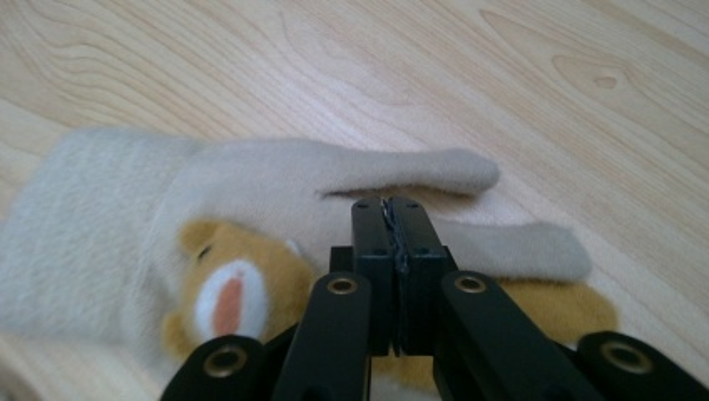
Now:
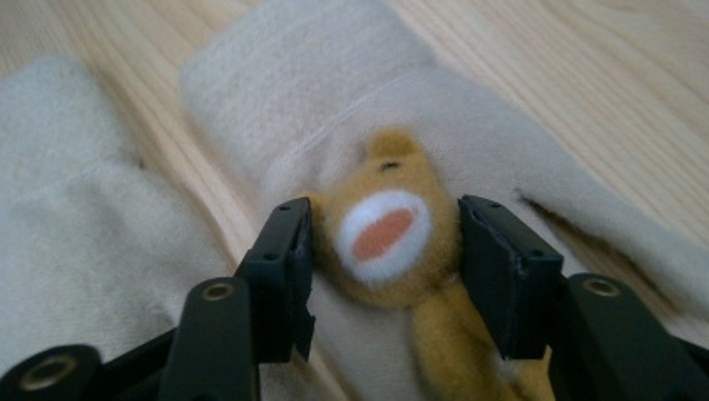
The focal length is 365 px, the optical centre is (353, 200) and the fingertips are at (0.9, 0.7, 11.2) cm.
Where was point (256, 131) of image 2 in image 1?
[87, 302]
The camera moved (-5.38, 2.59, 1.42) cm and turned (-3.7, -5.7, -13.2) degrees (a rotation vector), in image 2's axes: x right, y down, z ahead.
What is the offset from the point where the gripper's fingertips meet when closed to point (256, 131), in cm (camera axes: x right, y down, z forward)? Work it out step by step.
Same point in image 1: (87, 302)
Lens distortion: small
With the camera's turn undone = (87, 302) rotated by (3.7, 5.7, 13.2) degrees = (129, 217)
Parallax in x = 129 - 256 = -127 px
Pixels from centre = 129 - 353 = -224 px
Depth = (focal length * move right - pixels from centre * move ahead) / parallax = (365 * (-5.38) - (-224) * 1.42) / (-127) = (-1963.7 - (-318.08)) / (-127) = -1645.62 / (-127) = 13.0 cm
Right of the camera = (x - centre x) * depth / focal length = (256 - 353) * 13.0 / 365 = -3.5 cm
Down from the camera = (y - centre y) * depth / focal length = (131 - 200) * 13.0 / 365 = -2.5 cm
From the fingertips = (right, down, depth) - fingertips = (-3.5, -2.5, 13.0) - (0.9, 0.7, 11.2) = (-4.4, -3.2, 1.8) cm
Between the fingers? no
